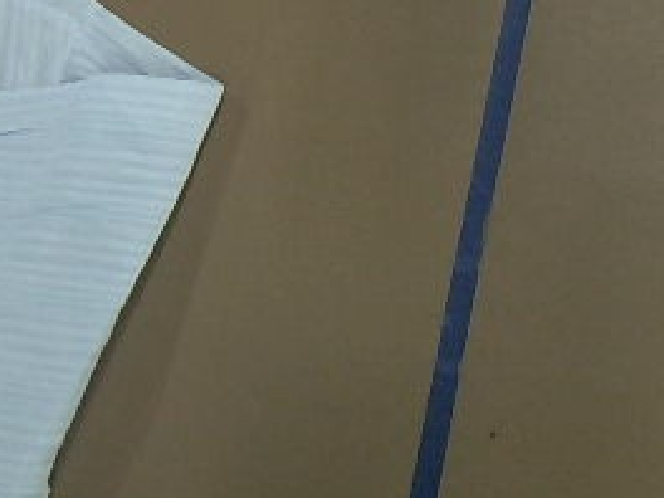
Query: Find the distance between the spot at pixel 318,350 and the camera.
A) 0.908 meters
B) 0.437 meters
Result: B
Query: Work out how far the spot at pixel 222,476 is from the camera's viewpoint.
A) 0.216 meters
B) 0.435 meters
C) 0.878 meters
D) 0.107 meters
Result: B
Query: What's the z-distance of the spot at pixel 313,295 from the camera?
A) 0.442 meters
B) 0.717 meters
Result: A
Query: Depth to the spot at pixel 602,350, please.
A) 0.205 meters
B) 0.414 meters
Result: B
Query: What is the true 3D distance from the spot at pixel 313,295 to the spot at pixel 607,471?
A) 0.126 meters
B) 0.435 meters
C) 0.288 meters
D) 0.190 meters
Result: A
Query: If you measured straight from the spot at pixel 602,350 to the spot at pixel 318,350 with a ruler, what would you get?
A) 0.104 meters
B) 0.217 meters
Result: A
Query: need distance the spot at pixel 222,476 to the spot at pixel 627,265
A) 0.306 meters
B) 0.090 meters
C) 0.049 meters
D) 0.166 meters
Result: D
